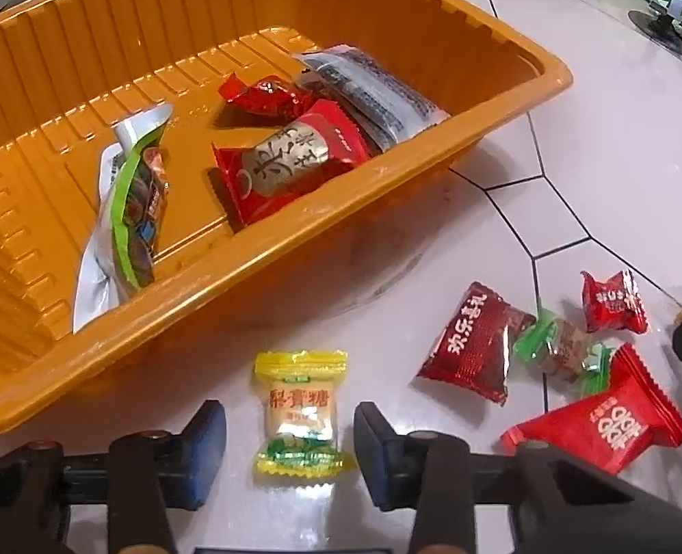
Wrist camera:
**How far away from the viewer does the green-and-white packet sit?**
Approximately 17.8 centimetres.

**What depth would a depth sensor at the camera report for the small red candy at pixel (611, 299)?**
The small red candy at pixel (611, 299) sits about 20.2 centimetres away.

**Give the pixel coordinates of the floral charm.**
I can't tell, because I don't see any floral charm.

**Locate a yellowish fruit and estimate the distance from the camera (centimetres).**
No yellowish fruit in view, so I can't say.

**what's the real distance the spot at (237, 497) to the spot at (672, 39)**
Straight line: 62.3 centimetres.

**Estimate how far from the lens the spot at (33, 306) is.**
17.8 centimetres or so.

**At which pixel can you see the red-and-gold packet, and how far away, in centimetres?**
(292, 163), 20.0 centimetres

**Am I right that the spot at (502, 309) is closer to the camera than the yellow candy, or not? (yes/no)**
No

